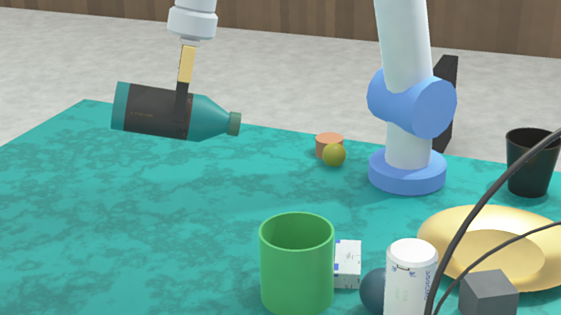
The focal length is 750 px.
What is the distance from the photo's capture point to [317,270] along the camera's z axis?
2.866ft

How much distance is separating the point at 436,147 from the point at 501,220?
162.4cm

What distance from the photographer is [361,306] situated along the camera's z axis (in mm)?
913

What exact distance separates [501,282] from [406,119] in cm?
31.5

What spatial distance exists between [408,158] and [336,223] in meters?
0.160

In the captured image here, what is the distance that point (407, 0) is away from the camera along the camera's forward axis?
1028mm

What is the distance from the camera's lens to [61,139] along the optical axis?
4.522ft

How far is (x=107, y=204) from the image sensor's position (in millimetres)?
1155

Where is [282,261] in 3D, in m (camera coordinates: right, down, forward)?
(0.003, 0.120, 0.865)

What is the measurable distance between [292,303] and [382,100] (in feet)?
1.261

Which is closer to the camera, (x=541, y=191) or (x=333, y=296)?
(x=333, y=296)

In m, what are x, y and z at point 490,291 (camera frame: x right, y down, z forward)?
(0.238, 0.152, 0.853)

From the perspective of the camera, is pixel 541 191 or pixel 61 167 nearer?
pixel 541 191

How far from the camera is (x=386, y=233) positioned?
106.2cm

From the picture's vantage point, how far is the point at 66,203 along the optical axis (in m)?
1.160

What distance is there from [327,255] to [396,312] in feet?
0.394

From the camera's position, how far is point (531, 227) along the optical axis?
1.048 metres

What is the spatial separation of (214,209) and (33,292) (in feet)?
0.968

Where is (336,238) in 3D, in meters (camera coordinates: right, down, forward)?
(0.078, 0.113, 1.054)

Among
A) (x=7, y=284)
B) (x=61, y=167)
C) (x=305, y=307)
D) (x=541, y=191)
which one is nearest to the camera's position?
(x=305, y=307)

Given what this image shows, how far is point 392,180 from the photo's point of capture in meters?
1.150

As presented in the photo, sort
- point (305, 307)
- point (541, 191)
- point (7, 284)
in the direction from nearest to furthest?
point (305, 307) < point (7, 284) < point (541, 191)

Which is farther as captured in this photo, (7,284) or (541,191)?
(541,191)
